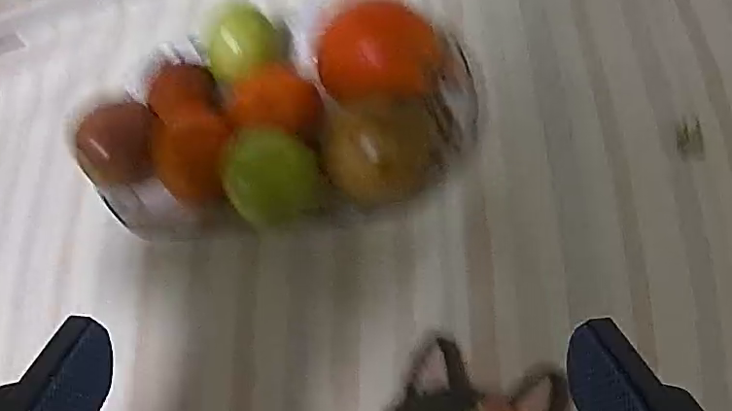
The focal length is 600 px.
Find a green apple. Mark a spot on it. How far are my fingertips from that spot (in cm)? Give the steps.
Where the fingertips would meet: at (341, 321), depth ≈ 12.9 cm
Green apple: at (271, 175), depth ≈ 33.6 cm
Ahead = object depth − fingertip depth = 33.6 − 12.9 = 20.7 cm
Right of the fingertips ≈ -3.8 cm
Down from the fingertips ≈ -2.6 cm
Straight-line distance = √(ahead² + right² + down²) = √(20.7² + (-3.8)² + (-2.6)²) = 21.2 cm
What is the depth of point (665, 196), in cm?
33.3
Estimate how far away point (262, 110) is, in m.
0.376
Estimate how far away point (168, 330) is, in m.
0.383
